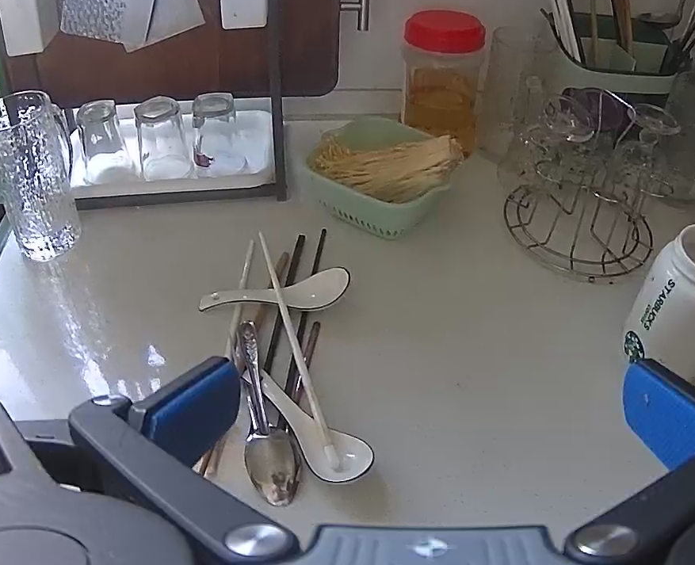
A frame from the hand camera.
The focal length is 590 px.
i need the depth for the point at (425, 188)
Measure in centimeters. 57.1
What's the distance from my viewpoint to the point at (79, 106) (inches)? 24.9
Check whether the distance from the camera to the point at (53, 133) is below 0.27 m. no
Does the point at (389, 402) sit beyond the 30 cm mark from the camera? yes
